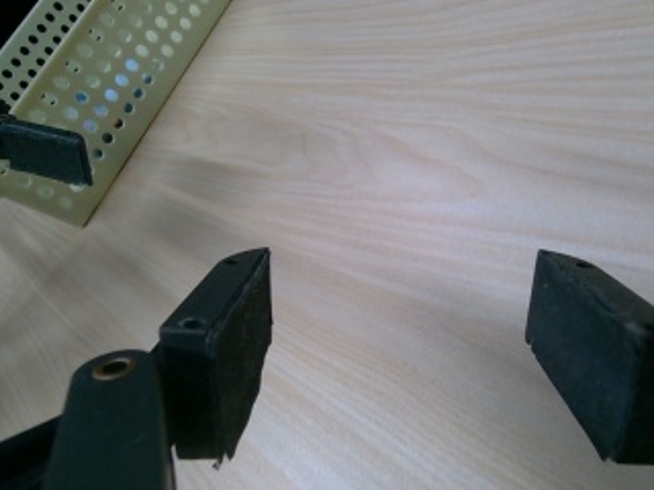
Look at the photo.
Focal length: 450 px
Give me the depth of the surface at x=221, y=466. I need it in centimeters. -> Roughly 18.7cm.
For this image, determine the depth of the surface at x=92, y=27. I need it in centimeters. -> 33.9cm.
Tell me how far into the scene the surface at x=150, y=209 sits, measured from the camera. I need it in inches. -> Estimated at 12.7in.
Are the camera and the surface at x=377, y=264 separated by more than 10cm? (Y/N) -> Y
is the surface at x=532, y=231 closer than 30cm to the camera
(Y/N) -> Y
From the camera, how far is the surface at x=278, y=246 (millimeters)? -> Roughly 227mm.
